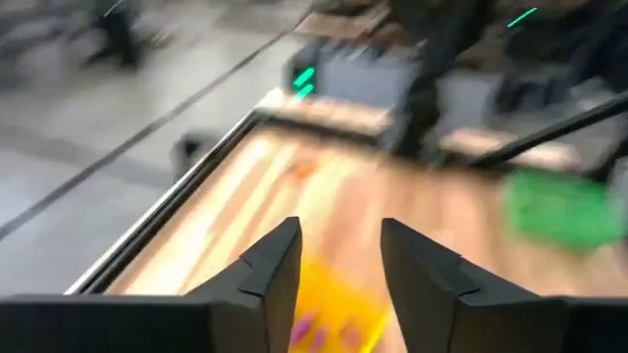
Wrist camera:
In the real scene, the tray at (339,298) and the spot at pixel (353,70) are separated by 1401 mm, point to point.
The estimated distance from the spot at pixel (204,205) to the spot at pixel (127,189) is 1552 mm.
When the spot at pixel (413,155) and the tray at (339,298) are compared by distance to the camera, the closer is the tray at (339,298).
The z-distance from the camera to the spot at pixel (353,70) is 1596 mm.
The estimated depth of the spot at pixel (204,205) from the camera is 549 mm.
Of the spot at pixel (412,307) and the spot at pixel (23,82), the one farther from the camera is the spot at pixel (23,82).
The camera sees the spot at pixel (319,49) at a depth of 1717 mm.
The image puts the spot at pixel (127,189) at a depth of 1818 mm.
